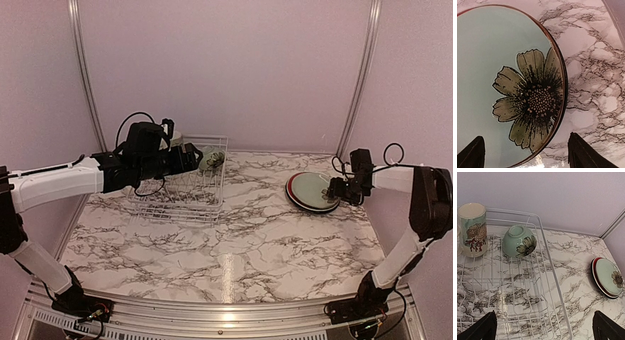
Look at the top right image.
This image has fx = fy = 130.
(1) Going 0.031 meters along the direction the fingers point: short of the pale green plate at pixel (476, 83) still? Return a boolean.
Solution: True
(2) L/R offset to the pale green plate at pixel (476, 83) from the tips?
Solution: 6.0 centimeters to the left
